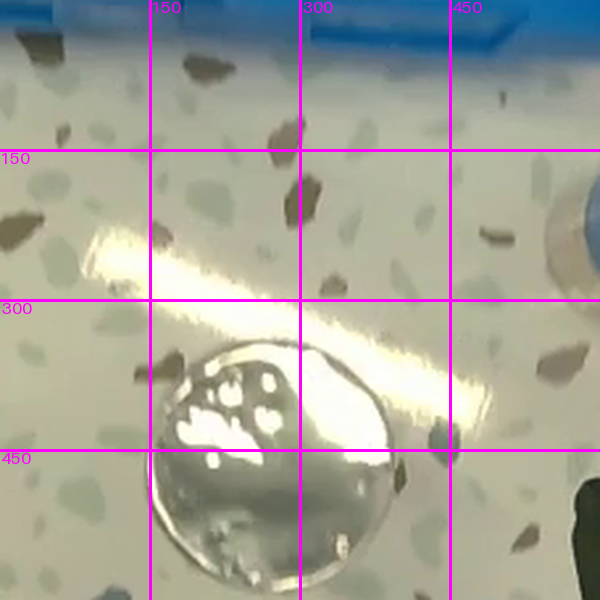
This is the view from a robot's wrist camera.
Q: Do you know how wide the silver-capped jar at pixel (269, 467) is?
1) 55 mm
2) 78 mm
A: 1
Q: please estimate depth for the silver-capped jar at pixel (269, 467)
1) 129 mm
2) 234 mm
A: 2
